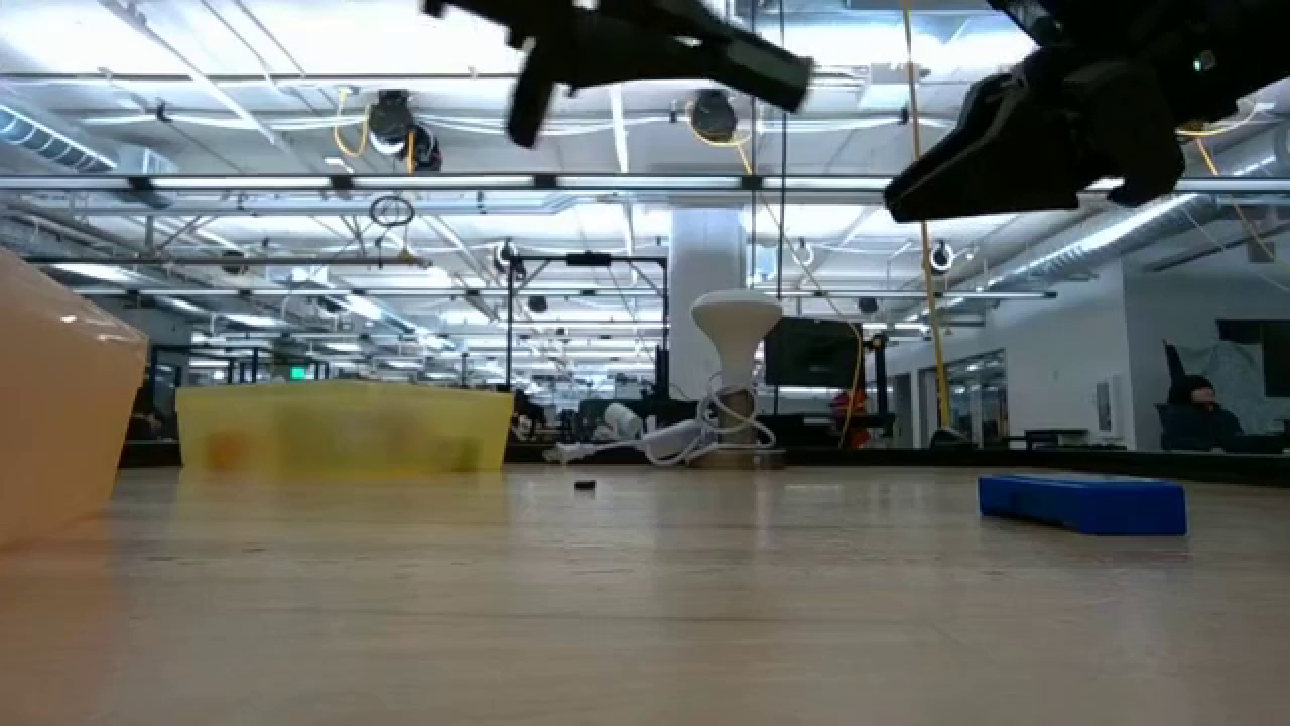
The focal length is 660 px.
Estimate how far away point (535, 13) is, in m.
0.306
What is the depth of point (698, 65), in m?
0.336
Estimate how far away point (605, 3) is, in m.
0.294
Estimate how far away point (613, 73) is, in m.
0.332
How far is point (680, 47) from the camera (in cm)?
33.9
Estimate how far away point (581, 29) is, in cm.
33.2
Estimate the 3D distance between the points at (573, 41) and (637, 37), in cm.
3.3
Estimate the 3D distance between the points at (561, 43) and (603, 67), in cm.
2.4
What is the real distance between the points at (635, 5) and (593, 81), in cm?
4.8
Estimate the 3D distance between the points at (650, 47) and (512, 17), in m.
0.069
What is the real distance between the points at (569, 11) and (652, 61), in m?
0.048
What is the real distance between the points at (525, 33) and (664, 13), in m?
0.068
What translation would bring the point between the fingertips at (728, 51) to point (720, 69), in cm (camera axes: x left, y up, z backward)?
0.4, -0.8, -0.3
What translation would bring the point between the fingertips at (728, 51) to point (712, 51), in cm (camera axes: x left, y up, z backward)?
0.8, 0.3, -0.6
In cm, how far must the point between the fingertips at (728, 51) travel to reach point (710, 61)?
1.0
